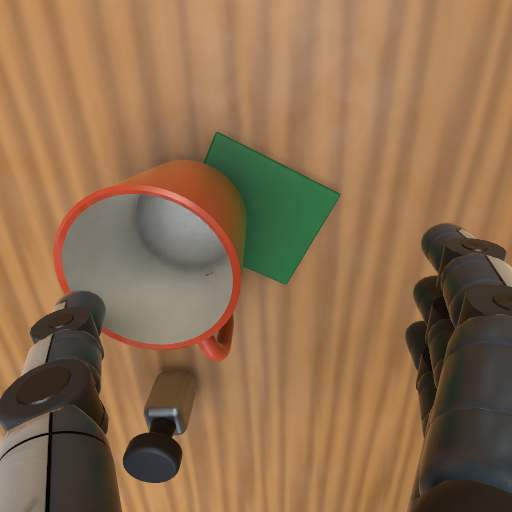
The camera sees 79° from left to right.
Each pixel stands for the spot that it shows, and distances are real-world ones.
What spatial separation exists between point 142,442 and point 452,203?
293mm

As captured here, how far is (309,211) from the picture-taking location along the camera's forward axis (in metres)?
0.231

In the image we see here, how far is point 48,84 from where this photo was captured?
0.204 meters

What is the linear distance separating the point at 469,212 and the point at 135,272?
248 millimetres

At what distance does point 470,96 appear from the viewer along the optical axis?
20.1 cm

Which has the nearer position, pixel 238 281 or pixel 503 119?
pixel 238 281

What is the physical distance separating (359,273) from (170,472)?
0.216 meters

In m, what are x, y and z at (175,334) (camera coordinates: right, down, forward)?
(-0.045, 0.044, 0.173)

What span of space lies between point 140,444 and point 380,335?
21.8cm

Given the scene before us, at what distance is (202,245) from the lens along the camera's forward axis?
23.9 centimetres

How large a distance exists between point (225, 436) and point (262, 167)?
0.297 metres

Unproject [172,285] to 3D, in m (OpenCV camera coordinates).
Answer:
(-0.059, 0.021, 0.219)

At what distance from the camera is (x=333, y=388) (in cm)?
31.2

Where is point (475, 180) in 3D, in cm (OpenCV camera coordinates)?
(15.8, -5.5, 22.3)

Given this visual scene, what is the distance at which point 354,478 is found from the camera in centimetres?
37.4

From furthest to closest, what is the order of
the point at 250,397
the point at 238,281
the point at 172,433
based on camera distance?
the point at 250,397
the point at 172,433
the point at 238,281

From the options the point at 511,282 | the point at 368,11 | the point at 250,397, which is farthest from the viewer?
the point at 250,397

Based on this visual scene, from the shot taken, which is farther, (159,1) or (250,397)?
(250,397)

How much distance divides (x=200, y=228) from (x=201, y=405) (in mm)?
203

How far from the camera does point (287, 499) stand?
1.298ft

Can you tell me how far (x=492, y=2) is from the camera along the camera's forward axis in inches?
7.10

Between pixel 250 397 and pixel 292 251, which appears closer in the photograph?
pixel 292 251

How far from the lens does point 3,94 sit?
207 mm
